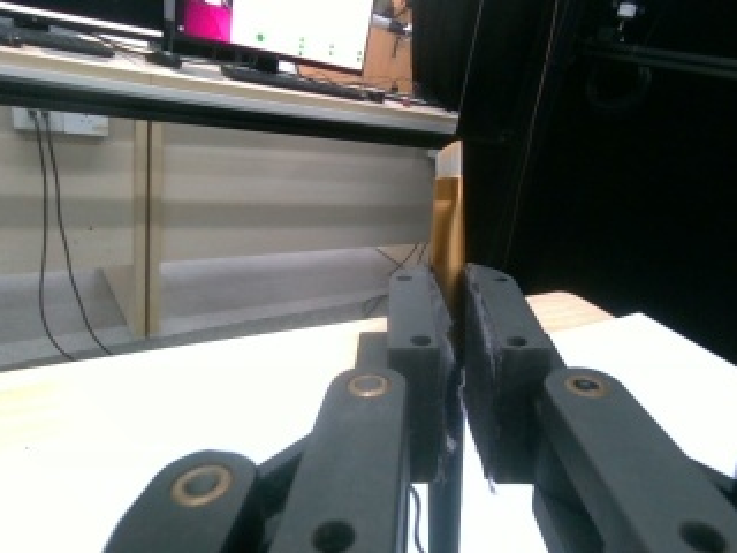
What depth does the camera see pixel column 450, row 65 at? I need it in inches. 76.5 in
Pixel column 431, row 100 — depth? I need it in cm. 207.5 cm
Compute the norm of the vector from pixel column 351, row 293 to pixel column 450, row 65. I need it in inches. 39.0 in
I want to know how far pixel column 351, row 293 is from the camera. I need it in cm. 207.2 cm
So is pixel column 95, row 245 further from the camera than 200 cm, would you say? no
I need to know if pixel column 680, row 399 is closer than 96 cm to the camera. yes
